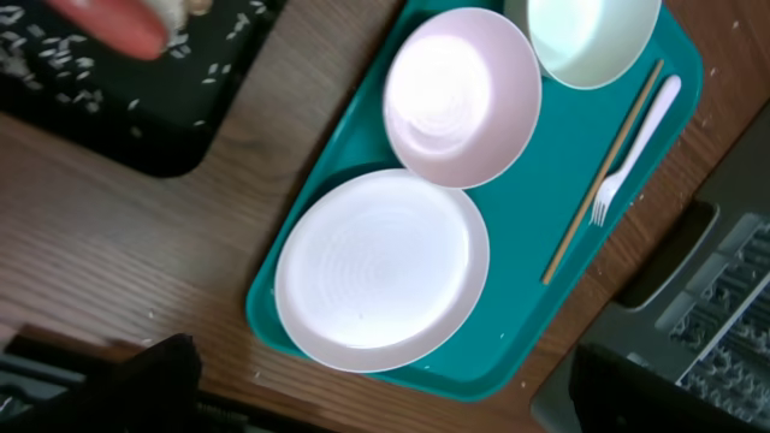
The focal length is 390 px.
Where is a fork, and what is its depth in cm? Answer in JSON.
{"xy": [671, 84], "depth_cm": 37.1}
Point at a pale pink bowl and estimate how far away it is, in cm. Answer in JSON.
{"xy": [463, 88], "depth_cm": 29.9}
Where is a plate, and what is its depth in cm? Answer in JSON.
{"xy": [383, 262], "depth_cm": 34.0}
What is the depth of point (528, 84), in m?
0.28
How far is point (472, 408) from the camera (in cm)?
45.2
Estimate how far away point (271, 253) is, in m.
0.29
